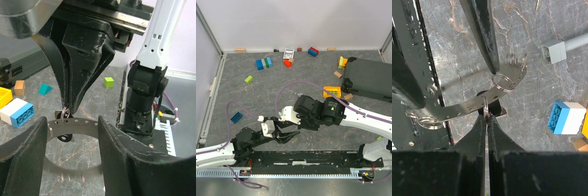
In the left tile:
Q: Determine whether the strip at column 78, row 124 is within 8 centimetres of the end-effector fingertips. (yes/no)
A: Yes.
